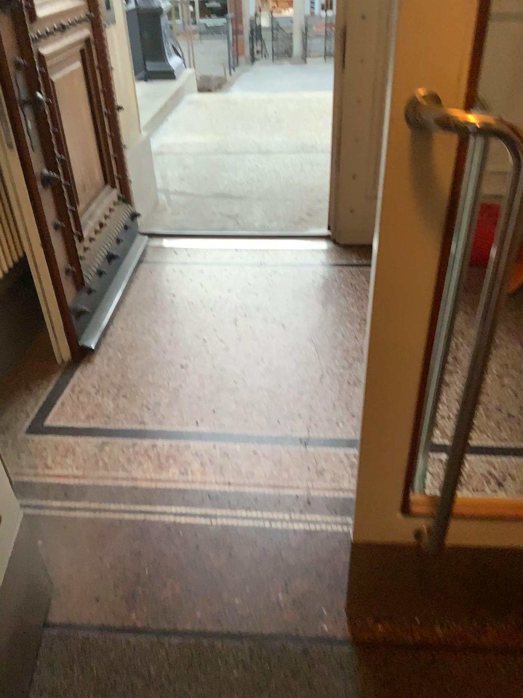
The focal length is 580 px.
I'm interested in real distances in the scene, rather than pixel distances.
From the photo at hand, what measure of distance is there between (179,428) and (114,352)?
0.59 metres

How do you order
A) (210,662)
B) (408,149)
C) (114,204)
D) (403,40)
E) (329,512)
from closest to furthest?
(403,40) < (408,149) < (210,662) < (329,512) < (114,204)

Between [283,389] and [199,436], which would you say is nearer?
[199,436]

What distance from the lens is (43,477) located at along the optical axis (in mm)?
1910

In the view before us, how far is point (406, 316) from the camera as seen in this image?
0.99 metres

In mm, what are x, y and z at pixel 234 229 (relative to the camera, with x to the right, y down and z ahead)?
(-160, -690, 3561)

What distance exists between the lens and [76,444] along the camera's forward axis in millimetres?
2029

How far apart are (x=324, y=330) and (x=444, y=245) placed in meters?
1.66

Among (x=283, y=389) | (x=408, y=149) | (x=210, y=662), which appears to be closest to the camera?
(x=408, y=149)

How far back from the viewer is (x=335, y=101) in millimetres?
3135

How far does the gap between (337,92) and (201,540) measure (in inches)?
95.9

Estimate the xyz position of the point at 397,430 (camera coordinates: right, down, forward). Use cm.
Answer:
(27, 18, 114)

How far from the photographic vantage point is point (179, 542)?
5.54 feet

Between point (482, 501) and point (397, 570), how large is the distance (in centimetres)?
31

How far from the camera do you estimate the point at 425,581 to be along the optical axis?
1.48 metres

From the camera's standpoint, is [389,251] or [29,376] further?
[29,376]

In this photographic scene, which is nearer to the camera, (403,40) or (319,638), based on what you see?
(403,40)

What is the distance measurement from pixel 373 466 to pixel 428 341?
325 millimetres

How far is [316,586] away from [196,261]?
6.70 ft

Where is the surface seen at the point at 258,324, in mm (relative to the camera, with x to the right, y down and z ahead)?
(-7, -78, 2643)

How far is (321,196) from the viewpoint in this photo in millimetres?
3951

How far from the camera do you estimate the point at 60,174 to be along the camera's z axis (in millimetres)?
2244

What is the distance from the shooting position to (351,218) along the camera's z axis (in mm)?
3295
